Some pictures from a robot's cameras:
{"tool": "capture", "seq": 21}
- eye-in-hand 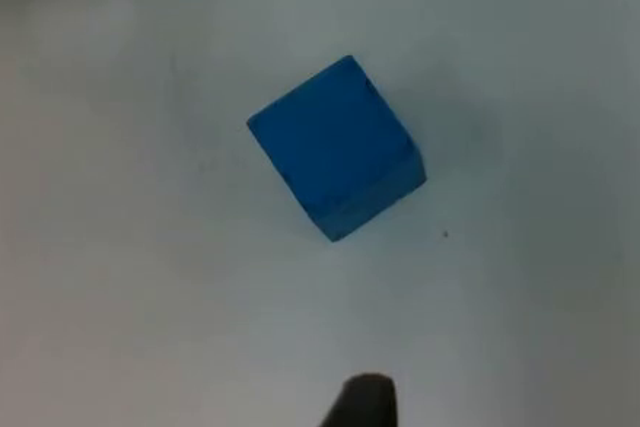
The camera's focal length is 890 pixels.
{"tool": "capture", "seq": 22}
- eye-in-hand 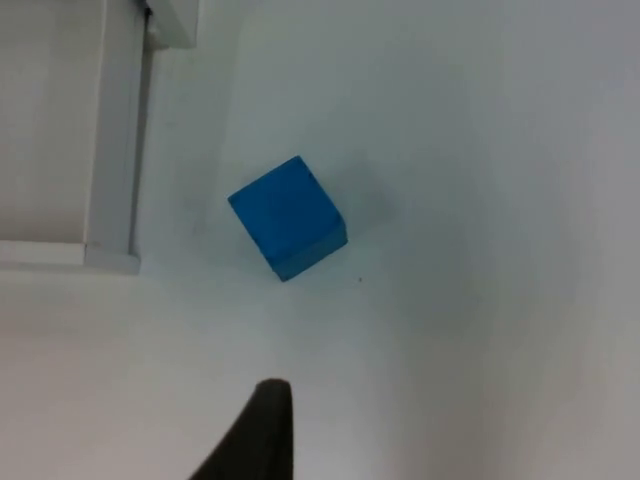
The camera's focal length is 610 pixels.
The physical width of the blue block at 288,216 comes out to 0.05 m.
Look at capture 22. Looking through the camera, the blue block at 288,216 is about 0.34 m away.
